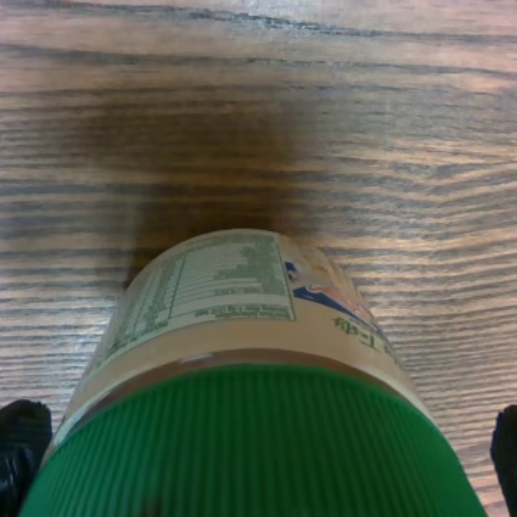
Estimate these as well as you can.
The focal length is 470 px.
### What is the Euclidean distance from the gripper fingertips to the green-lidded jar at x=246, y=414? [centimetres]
4 centimetres

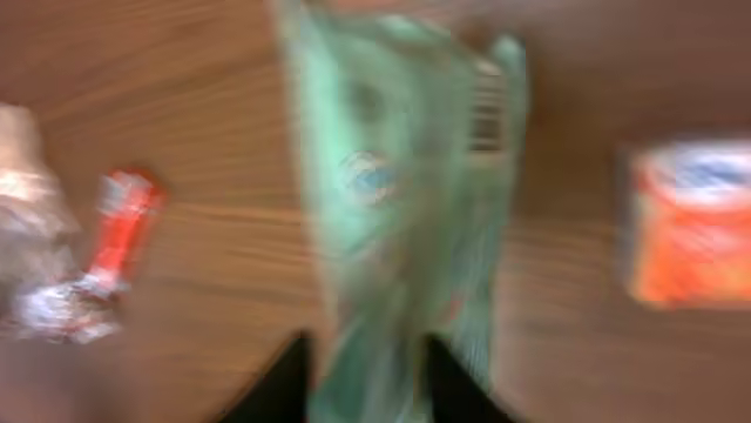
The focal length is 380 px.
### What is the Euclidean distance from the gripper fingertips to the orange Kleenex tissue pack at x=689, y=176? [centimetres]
15 centimetres

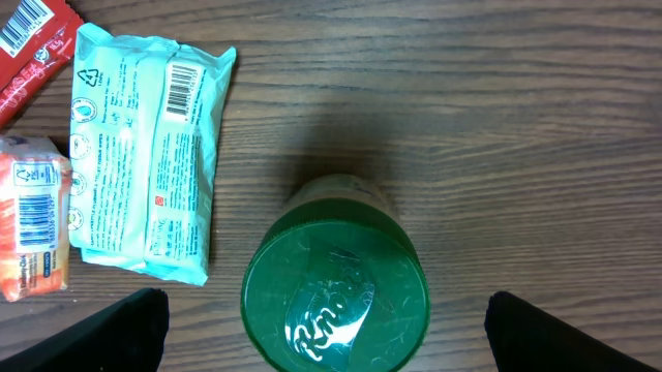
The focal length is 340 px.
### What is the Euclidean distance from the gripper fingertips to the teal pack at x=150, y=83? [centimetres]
14 centimetres

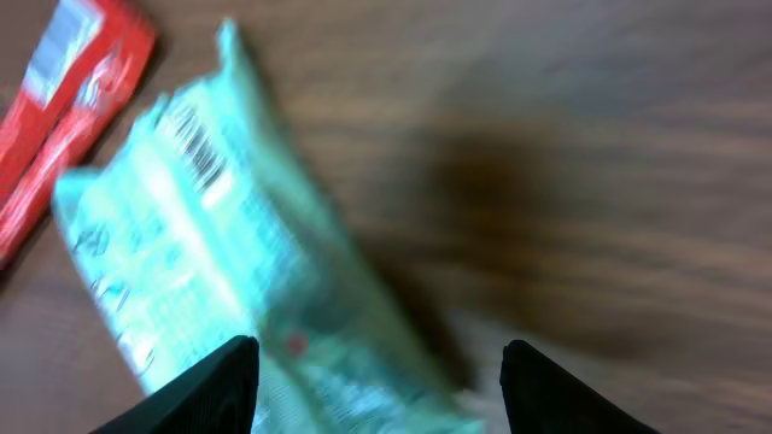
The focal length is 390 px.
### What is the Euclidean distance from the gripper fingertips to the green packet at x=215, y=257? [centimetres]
5 centimetres

